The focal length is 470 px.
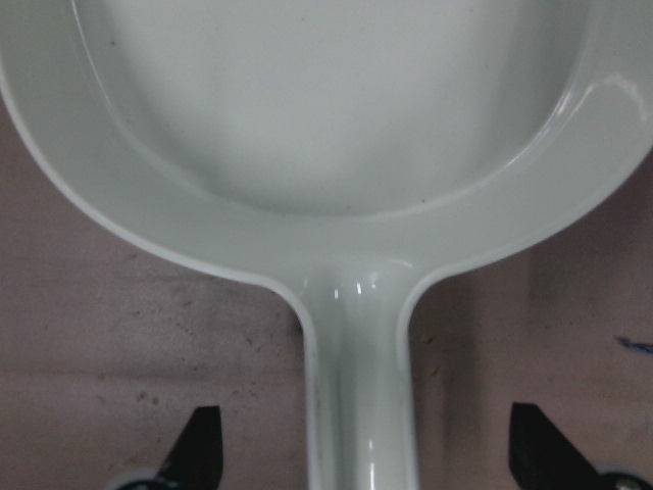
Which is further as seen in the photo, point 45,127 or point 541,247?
point 541,247

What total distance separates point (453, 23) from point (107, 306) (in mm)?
183

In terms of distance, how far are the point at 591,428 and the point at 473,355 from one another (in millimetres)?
62

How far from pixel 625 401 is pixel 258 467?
0.16 m

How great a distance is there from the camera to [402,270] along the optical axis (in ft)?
0.45

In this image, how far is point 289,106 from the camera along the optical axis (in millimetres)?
190

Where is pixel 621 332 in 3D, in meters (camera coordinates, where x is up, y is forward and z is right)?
(-0.037, 0.202, 0.125)

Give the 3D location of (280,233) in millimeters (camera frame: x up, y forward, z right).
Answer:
(4, 179, -18)

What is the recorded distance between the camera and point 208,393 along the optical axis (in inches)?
8.16

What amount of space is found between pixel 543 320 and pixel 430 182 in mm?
77

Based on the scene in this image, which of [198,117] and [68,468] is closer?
[198,117]

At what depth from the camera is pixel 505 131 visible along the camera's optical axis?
0.19 m

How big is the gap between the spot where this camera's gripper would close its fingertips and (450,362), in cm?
6.1

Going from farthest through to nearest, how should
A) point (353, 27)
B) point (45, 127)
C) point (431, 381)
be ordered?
point (431, 381), point (353, 27), point (45, 127)

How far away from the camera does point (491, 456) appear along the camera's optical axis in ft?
0.69

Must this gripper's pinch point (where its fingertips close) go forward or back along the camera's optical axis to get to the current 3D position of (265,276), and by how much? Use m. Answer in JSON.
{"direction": "back", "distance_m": 0.028}

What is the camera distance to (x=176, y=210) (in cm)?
17.3

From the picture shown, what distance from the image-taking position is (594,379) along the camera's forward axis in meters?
0.20

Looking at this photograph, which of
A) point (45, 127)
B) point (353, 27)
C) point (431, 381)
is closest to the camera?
point (45, 127)

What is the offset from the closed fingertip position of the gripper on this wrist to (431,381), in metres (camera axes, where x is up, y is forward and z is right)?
(-0.001, 0.046, 0.033)

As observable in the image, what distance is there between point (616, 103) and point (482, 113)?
48mm

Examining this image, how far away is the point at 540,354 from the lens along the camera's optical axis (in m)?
0.20

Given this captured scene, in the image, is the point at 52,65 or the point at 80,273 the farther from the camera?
the point at 80,273

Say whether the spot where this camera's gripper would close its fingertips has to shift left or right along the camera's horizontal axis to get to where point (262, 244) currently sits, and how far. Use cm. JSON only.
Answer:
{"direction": "left", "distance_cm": 3.4}

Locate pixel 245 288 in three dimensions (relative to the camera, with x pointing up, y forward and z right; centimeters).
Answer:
(-1.8, 20.1, -3.5)

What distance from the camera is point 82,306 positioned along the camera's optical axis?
0.20 metres

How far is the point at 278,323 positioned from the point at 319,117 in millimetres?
87
